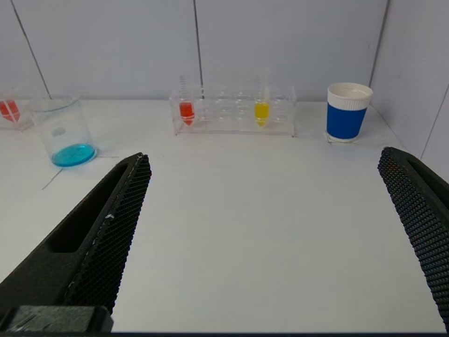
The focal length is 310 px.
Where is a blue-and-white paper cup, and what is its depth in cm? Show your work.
Position in the image: (350, 95)
Edges: (348, 142), (350, 82)
Size in the image = √((350 − 348)² + (142 − 82)²) = 60 px
True size ≈ 11.1 cm
Distance from the camera = focal length × true size ÷ size in the image = 310 × 11.1 ÷ 60 = 57.4 cm
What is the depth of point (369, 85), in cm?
71.3
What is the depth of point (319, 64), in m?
0.691
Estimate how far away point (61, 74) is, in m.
0.738
